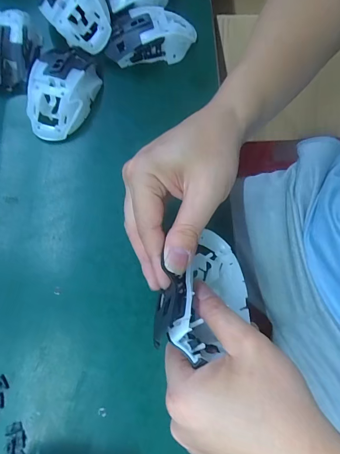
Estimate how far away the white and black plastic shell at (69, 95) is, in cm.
35.9
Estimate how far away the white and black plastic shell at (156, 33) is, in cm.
39.1
